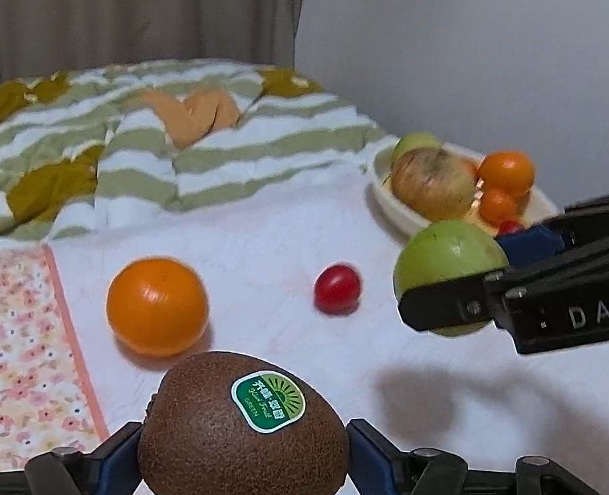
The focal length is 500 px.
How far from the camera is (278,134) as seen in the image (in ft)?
3.190

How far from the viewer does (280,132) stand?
0.978 metres

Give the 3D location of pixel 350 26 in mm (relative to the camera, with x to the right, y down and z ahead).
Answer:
(136, -610, 1278)

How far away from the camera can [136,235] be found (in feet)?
1.195

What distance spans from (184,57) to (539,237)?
147.6 cm

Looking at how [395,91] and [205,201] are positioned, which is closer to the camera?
[205,201]

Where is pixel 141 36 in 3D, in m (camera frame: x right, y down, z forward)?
(-0.465, -0.648, 1.345)

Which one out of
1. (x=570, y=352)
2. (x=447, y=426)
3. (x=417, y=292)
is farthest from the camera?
(x=570, y=352)

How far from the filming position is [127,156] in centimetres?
73.7

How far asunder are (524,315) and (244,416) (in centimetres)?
8.7

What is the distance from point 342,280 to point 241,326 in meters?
0.072

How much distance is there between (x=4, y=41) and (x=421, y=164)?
1.268 metres

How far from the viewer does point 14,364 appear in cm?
24.8

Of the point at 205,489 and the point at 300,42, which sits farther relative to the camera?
the point at 300,42

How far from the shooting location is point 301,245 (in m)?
0.383

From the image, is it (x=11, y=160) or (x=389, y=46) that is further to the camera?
(x=389, y=46)

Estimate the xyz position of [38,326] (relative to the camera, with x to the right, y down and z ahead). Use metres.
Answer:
(-0.164, 0.045, 0.275)

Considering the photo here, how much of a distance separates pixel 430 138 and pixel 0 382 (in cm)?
42.0

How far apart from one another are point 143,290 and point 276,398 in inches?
5.88

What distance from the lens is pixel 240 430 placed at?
119 millimetres

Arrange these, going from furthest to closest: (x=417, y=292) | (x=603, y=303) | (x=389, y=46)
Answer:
(x=389, y=46), (x=417, y=292), (x=603, y=303)

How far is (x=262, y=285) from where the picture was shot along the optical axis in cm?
33.9

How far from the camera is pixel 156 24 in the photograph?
135.3 cm
